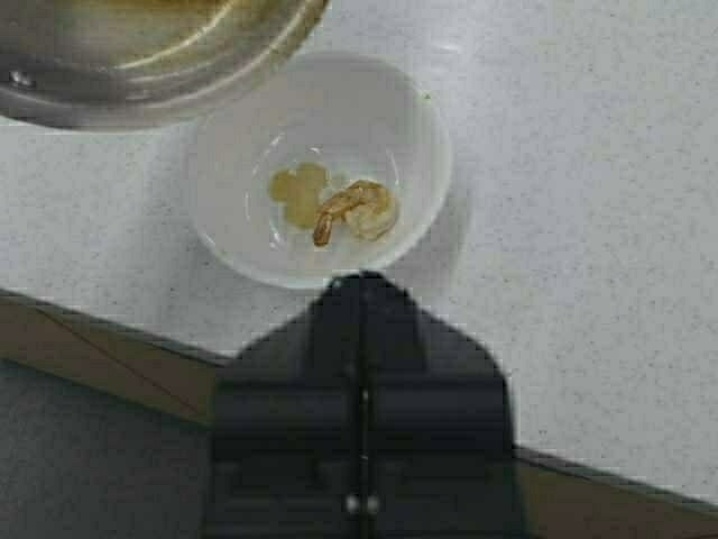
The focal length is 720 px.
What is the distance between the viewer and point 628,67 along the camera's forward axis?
421 millimetres

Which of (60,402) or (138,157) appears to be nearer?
(138,157)

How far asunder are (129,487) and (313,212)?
100.9cm

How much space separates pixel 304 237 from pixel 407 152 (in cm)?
7.3

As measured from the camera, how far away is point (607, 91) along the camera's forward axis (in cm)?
41.6

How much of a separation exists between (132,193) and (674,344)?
309 mm

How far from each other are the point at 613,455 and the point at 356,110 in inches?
8.92

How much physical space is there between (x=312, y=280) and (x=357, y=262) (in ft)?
0.092

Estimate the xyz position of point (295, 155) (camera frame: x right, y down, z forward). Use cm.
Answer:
(-5.4, -5.5, 41.2)

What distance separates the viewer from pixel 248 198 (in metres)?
0.401

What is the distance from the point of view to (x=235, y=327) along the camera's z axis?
15.15 inches

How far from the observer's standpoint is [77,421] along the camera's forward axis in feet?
4.152

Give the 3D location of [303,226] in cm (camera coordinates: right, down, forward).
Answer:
(-4.7, -1.4, 39.3)

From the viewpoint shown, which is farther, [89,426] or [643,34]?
[89,426]

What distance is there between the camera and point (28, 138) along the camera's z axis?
0.442 metres

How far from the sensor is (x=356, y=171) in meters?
0.406

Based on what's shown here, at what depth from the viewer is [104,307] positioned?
15.60 inches

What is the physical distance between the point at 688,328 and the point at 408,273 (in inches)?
5.69

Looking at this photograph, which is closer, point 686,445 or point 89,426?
point 686,445

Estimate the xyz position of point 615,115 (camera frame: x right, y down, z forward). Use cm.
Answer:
(12.8, -7.8, 41.0)

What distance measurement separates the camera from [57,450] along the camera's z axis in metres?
1.250
